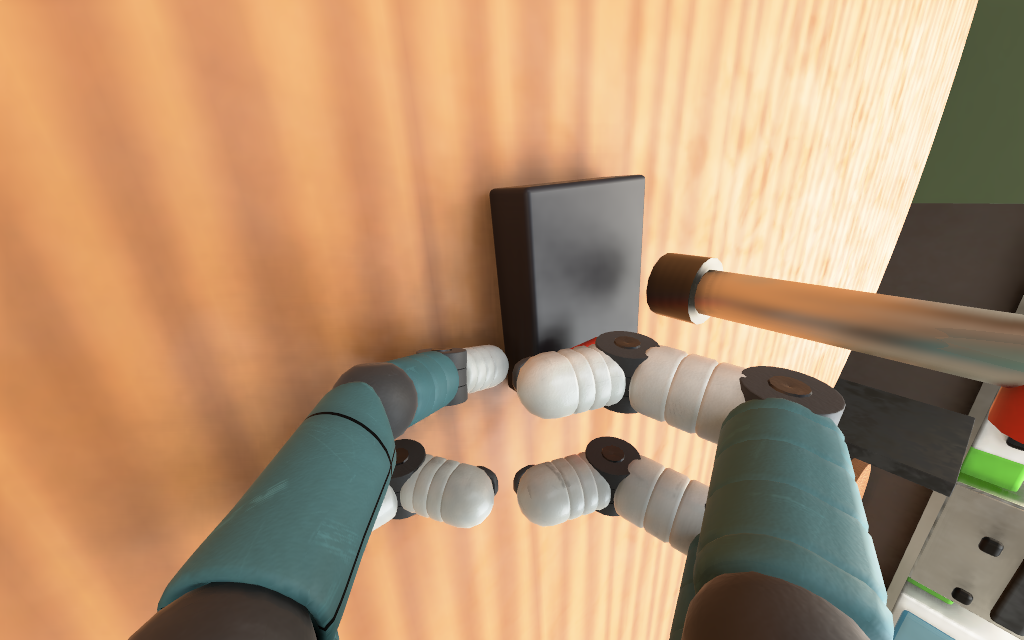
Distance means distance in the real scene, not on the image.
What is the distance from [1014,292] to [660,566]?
206.8 cm

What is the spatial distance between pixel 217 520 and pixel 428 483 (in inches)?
2.38

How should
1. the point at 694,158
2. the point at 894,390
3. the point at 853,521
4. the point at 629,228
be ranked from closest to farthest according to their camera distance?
the point at 853,521, the point at 629,228, the point at 694,158, the point at 894,390

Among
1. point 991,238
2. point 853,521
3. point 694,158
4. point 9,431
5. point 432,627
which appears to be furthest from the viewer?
point 991,238

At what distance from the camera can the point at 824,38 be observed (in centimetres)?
24.7

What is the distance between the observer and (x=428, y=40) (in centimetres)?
10.2

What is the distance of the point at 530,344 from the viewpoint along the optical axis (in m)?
0.130

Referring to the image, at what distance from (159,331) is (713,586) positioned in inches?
4.60

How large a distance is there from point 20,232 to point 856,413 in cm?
195.9

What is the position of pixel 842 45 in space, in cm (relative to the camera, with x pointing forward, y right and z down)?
(26.8, 24.5, -20.3)

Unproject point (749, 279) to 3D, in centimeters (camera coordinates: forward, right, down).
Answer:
(11.3, 7.4, -1.3)

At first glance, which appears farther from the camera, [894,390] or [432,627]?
[894,390]

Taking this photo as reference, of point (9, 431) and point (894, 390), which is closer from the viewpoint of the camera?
point (9, 431)

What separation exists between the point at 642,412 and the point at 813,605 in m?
0.052

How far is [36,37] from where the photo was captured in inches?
2.54

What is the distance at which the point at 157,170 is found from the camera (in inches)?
3.04

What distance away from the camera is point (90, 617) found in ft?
0.295

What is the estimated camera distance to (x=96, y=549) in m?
0.087

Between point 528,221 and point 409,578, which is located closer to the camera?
point 528,221

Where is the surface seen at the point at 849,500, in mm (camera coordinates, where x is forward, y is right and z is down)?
(49, 46, 24)

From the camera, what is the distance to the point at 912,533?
70.50 inches

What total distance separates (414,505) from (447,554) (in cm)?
7.8

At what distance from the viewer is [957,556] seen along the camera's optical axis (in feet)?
5.707
